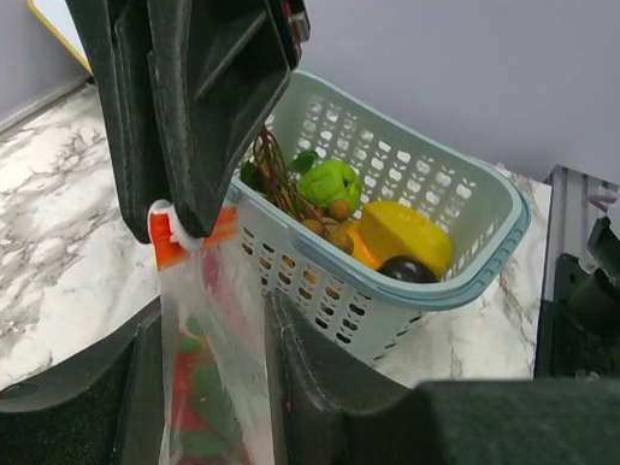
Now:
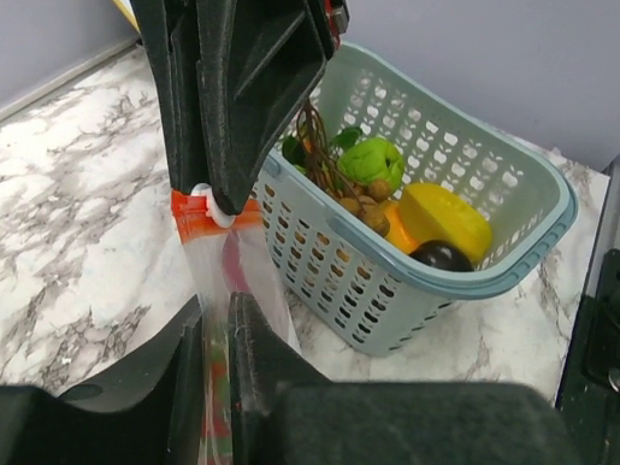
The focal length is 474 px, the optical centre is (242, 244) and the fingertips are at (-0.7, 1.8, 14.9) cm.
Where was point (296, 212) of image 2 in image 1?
[260, 237]
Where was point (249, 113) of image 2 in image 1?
[212, 119]
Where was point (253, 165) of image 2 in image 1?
[221, 179]
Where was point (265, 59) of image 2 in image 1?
[226, 59]
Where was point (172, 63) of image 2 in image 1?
[117, 58]
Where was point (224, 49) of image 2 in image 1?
[182, 37]
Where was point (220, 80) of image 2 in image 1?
[179, 72]
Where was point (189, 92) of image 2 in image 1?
[140, 92]
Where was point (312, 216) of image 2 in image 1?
[276, 239]
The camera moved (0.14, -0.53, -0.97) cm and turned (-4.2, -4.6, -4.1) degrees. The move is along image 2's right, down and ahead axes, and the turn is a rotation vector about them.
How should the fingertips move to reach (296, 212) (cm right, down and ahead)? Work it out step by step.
Same point in image 1: (260, 237)
Lens distortion: small
Without the rotation = (260, 237) rotated by (4.2, 4.6, 4.1) degrees = (300, 205)
Parallax in y = 205 - 212 = -7 px, too small to triangulate
Depth by eye: about 38.3 cm
Right of the camera = (x - centre x) * depth / focal length = (296 - 242) * 38.3 / 474 = 4.4 cm
Down from the camera = (y - centre y) * depth / focal length = (212 - 244) * 38.3 / 474 = -2.6 cm
From the fingertips = (right, down, depth) - fingertips = (4.4, -2.6, 38.3) - (-0.7, 1.8, 14.9) = (5.1, -4.4, 23.4) cm
Is that point where the fingertips would close? no
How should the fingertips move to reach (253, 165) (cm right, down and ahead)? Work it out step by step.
Same point in image 1: (221, 179)
Lens distortion: small
Without the rotation = (221, 179) rotated by (4.2, 4.6, 4.1) degrees = (265, 143)
Parallax in y = 143 - 165 = -22 px
Pixels from centre = 143 - 244 = -101 px
Depth = (focal length * move down - pixels from centre * move ahead) / parallax = (474 * (-0.53) - (-101) * (-0.97)) / (-22) = (-251.22 - 97.97) / (-22) = -349.19 / (-22) = 15.9 cm
Right of the camera = (x - centre x) * depth / focal length = (253 - 242) * 15.9 / 474 = 0.4 cm
Down from the camera = (y - centre y) * depth / focal length = (165 - 244) * 15.9 / 474 = -2.7 cm
From the fingertips = (right, down, depth) - fingertips = (0.4, -2.7, 15.9) - (-0.7, 1.8, 14.9) = (1.1, -4.5, 1.0) cm
Is that point where the fingertips would close? no
